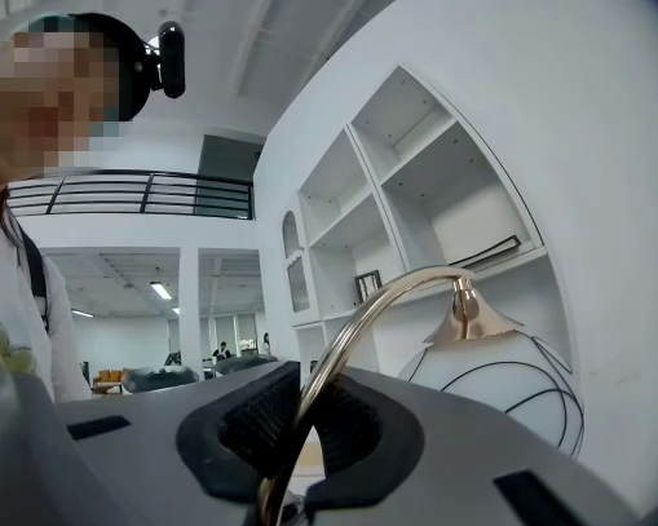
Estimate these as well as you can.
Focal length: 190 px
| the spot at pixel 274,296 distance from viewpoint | 1.9 m |
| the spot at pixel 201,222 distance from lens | 2.1 m |
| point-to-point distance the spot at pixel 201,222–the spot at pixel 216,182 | 1.1 m |
